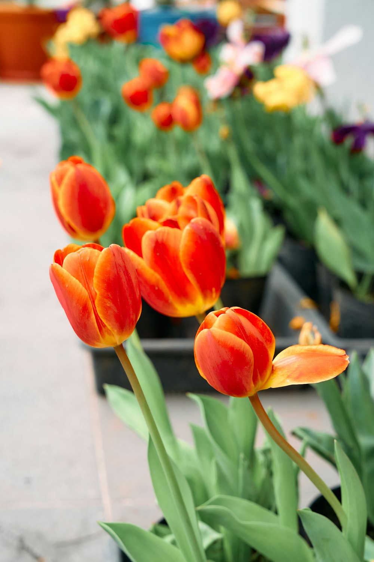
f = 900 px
How long is the orange tulip seen at (253, 353) at its longest point? Report lengths in centimeters. Tell me briefly. -> Best guess, 8.9 cm.
When you look at this photo, can you tell me which of the two, the black nursery pot seen at (300, 265) or the green leaf seen at (284, 481), is positioned farther away from the camera that took it? Tell me briefly. -> Looks like the black nursery pot.
I'd like to know the width of the tulip stem seen at (297, 458). Report lengths in centimeters. Answer in a sentence. -> I'd put it at 0.6 cm.
Can you tell how far the orange tulip seen at (253, 353) is from the camera? Report lengths in centimeters. Answer in a sentence. -> It's roughly 53.4 cm from the lens.
